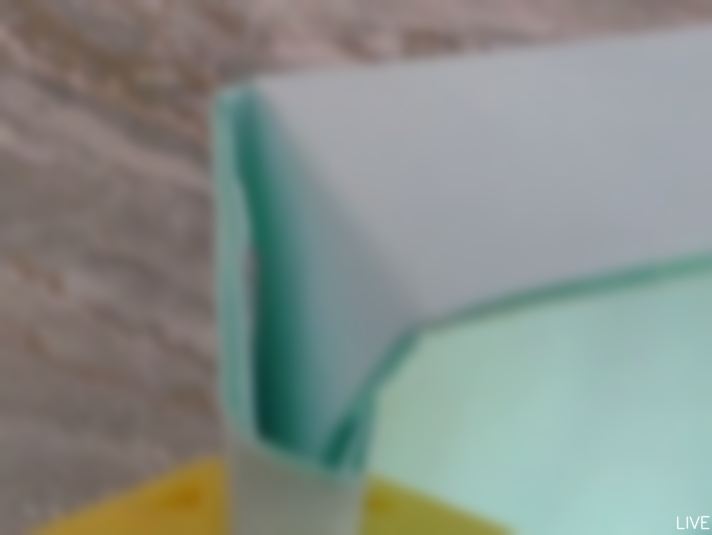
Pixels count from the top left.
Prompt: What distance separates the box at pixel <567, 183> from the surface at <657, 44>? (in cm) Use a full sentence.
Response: The real-world distance between the box at pixel <567, 183> and the surface at <657, 44> is approximately 4.5cm.

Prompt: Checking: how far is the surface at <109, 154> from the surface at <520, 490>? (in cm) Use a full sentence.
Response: A straight line from the surface at <109, 154> to the surface at <520, 490> would be 16.7cm long.

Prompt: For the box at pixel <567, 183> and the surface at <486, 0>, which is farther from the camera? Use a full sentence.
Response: Measured from the camera, the farther of the box at pixel <567, 183> and the surface at <486, 0> is the surface at <486, 0>.

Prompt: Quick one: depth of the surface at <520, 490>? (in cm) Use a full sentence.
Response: The surface at <520, 490> has a depth from the camera of 13.5cm.

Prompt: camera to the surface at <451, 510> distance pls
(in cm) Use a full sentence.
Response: Judging by eye, the surface at <451, 510> is 7.9cm from the camera.

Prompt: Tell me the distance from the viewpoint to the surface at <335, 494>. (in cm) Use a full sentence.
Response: The surface at <335, 494> appears at a camera distance of 6.2cm.

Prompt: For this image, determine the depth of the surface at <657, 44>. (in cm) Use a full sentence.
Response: Relative to the camera, the surface at <657, 44> sits at a depth of 11.0cm.

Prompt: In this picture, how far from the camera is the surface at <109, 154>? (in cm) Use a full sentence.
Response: The camera is separated from the surface at <109, 154> by 24.1cm.

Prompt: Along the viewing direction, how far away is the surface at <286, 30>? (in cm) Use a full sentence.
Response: In camera coordinates, the surface at <286, 30> has a depth of 29.3cm.

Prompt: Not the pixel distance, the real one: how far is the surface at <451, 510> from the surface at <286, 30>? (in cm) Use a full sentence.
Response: distance from the surface at <451, 510> to the surface at <286, 30> is roughly 24.5cm

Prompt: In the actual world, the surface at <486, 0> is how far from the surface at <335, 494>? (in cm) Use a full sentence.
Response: Measured point to point, the surface at <486, 0> and the surface at <335, 494> are 31.5cm apart.

